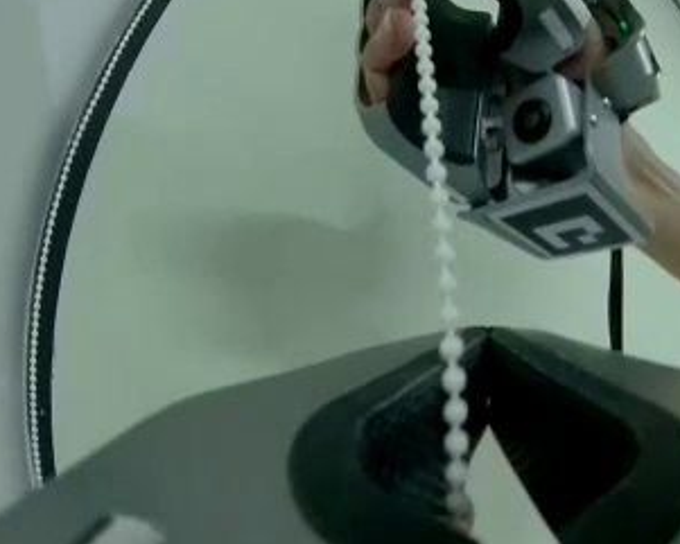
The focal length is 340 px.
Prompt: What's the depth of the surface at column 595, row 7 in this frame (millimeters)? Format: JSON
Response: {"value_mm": 92}

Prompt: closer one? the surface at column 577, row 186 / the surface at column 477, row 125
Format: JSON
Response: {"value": "surface at column 577, row 186"}

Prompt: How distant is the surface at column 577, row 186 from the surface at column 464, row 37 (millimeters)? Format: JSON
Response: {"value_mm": 92}

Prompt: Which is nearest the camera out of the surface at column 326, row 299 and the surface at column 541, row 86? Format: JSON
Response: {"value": "surface at column 541, row 86"}

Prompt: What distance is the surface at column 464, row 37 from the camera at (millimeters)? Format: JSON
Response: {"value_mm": 126}

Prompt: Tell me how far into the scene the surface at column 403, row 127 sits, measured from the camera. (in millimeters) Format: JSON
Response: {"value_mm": 120}

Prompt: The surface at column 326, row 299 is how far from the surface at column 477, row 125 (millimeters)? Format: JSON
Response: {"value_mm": 195}

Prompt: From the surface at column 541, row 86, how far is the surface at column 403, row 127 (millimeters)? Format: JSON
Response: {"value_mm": 58}

